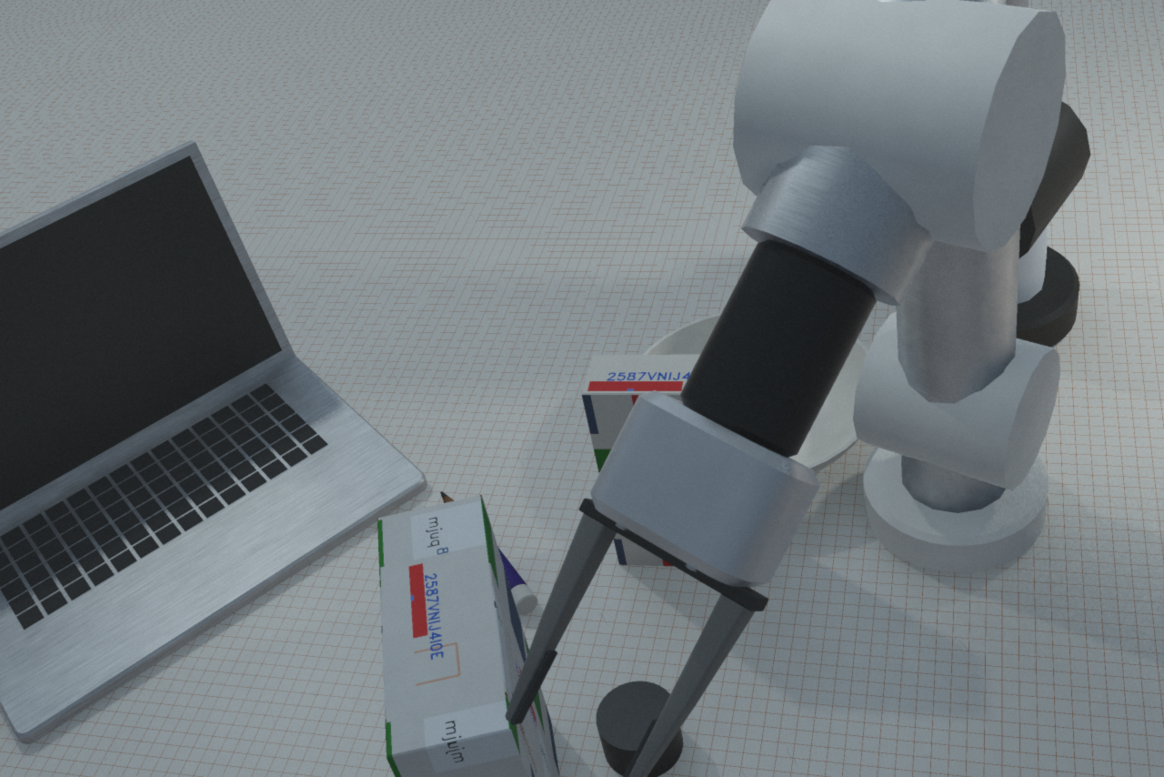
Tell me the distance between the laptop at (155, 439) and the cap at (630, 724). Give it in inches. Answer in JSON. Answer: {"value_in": 20.6}
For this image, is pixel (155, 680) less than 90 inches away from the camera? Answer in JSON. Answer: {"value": true}
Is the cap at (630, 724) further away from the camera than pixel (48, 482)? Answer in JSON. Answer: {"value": false}
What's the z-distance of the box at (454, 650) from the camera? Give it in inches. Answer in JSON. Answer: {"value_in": 25.2}
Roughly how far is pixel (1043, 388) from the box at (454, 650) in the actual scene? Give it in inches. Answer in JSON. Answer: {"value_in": 16.7}
